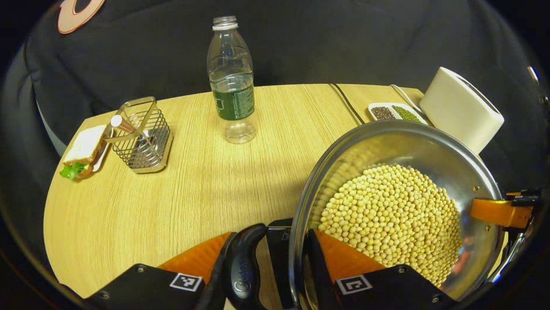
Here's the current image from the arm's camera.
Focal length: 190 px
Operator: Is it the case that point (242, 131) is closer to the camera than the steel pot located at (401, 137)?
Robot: no
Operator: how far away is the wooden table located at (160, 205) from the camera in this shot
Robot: approximately 0.224 m
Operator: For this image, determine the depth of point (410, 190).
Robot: approximately 0.185 m
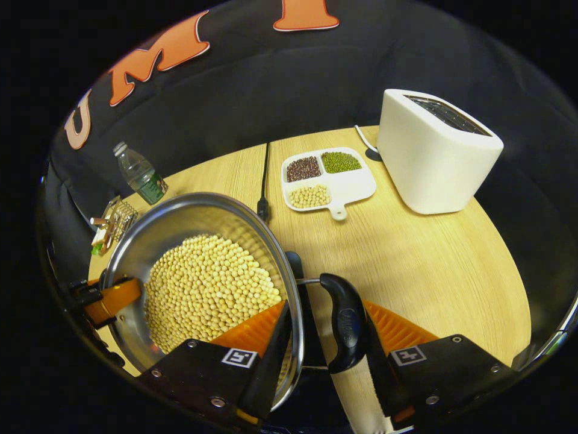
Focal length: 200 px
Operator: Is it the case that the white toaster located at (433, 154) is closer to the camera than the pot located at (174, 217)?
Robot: yes
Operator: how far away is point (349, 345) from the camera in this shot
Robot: approximately 0.089 m
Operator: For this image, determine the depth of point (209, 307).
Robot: approximately 0.170 m
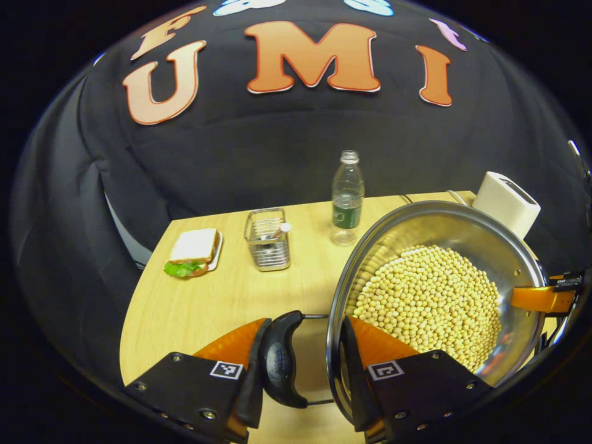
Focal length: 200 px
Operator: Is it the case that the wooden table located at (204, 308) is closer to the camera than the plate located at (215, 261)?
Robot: yes
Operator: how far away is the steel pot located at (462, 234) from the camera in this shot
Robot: approximately 0.179 m
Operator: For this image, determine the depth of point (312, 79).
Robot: approximately 0.380 m
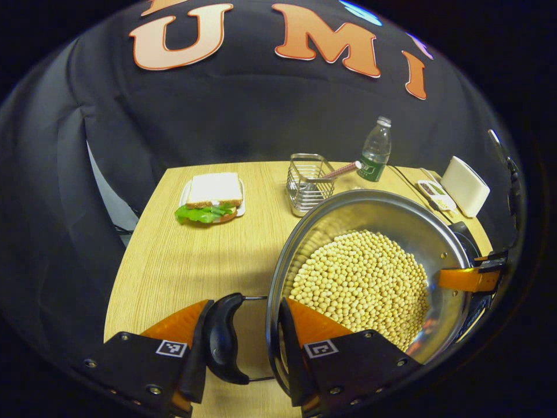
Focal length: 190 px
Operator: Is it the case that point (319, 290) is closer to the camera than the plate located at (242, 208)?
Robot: yes
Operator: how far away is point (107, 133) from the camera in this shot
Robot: approximately 0.378 m
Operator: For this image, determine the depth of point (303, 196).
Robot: approximately 0.351 m
